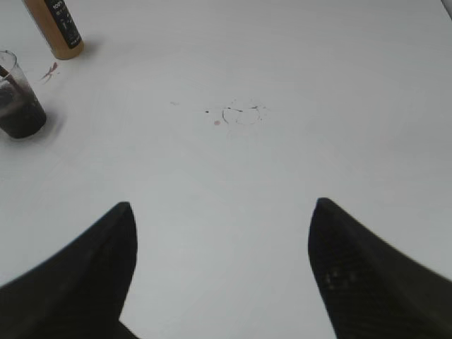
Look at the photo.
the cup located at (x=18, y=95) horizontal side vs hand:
left
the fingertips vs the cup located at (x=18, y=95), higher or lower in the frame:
lower
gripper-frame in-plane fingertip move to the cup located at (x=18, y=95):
left: 23.6 cm / down: 3.1 cm
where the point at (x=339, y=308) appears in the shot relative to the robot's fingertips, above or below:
below
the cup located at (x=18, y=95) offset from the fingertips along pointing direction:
31.0 cm
